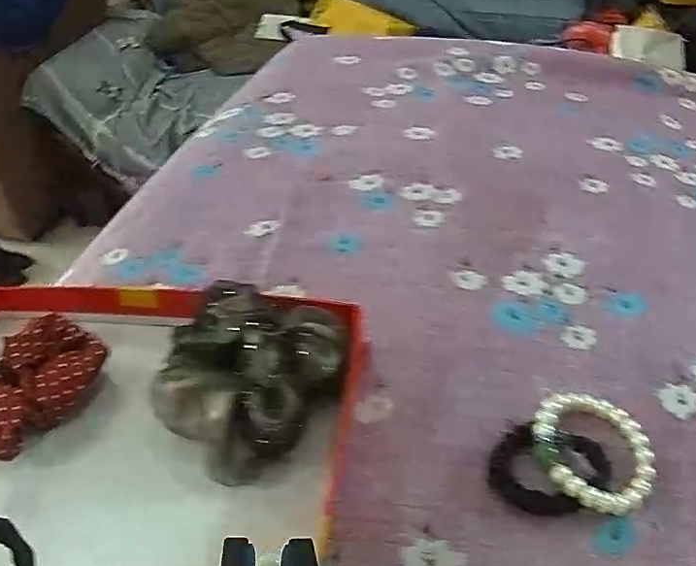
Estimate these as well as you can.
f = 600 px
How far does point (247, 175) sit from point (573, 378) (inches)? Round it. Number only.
12

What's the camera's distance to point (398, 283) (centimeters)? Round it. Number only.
38

